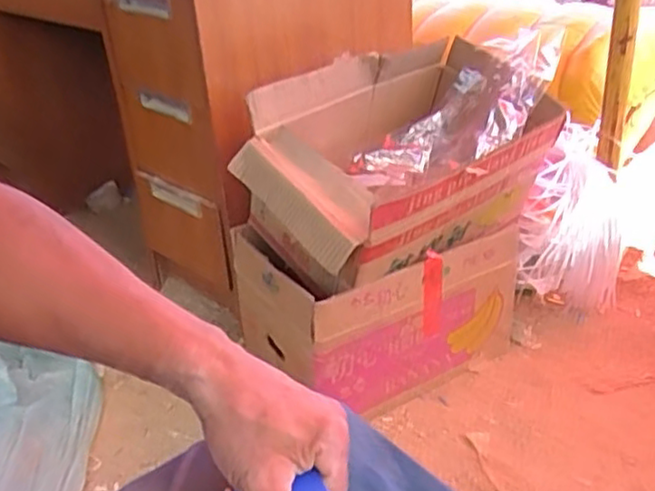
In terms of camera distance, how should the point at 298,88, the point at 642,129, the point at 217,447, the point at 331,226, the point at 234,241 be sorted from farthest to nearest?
1. the point at 642,129
2. the point at 234,241
3. the point at 298,88
4. the point at 331,226
5. the point at 217,447

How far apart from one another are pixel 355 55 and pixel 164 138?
37.1 cm

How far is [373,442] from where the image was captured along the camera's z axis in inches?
22.51

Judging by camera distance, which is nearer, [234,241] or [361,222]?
[361,222]

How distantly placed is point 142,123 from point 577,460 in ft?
3.022

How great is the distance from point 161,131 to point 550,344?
31.45 inches

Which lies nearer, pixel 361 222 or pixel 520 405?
pixel 361 222

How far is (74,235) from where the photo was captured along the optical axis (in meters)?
0.431

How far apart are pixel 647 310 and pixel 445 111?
564mm

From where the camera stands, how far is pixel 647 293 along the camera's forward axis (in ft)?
4.384

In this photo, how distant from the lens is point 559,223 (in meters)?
1.208

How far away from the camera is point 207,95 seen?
3.546ft

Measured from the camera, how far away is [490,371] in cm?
118.7

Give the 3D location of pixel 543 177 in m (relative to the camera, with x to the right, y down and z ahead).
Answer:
(0.387, -0.123, 1.202)

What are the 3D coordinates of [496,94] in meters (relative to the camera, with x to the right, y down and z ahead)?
(0.279, -0.250, 1.112)

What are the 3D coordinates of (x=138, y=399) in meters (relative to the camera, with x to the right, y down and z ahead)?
(-0.324, 0.265, 1.177)

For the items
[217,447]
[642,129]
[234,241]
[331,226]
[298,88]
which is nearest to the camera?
[217,447]

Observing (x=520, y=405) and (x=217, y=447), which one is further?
(x=520, y=405)

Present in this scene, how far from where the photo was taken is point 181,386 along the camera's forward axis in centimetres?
41.2

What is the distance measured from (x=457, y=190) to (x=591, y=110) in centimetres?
68.3

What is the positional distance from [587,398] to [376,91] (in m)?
0.624

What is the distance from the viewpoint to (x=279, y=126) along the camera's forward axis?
1.016m

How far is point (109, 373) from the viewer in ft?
4.030
